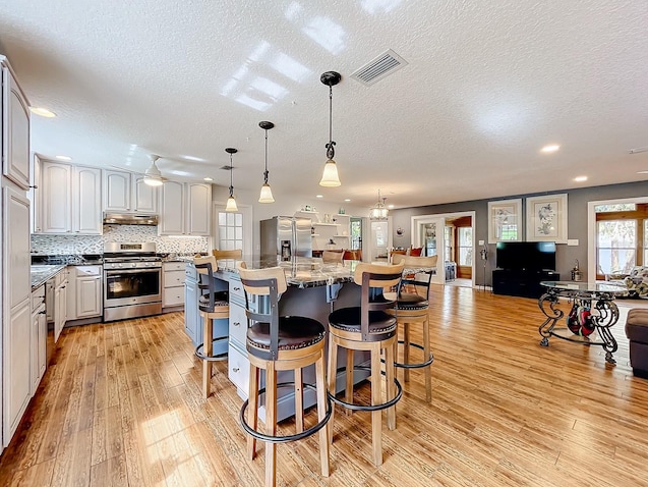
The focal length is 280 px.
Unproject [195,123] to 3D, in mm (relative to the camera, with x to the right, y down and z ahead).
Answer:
(-1267, -1183, 2797)

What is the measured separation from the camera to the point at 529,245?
21.7 feet

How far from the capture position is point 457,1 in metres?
1.38

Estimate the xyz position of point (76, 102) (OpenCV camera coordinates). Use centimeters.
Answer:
(-207, -118, 237)

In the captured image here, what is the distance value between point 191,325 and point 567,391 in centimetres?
370

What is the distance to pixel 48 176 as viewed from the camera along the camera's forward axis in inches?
162

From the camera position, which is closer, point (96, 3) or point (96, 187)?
point (96, 3)

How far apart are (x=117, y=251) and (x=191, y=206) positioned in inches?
55.4

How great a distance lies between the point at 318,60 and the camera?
182 centimetres

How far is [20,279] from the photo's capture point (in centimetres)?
181

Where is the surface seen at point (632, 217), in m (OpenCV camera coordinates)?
(7.37, -0.62, 6.74)

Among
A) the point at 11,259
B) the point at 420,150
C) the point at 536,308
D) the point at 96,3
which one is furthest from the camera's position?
the point at 536,308

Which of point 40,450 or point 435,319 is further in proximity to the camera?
point 435,319

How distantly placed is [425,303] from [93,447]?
2345mm

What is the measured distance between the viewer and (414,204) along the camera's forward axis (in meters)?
8.49

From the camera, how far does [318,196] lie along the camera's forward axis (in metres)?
7.25

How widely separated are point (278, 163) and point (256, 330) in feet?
10.3

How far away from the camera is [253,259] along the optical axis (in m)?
4.08

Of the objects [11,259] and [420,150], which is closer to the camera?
[11,259]

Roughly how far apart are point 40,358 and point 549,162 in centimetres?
625

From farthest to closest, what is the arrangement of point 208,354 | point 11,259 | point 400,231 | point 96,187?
point 400,231 → point 96,187 → point 208,354 → point 11,259

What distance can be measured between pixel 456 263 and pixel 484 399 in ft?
29.0

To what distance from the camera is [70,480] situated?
4.81 ft
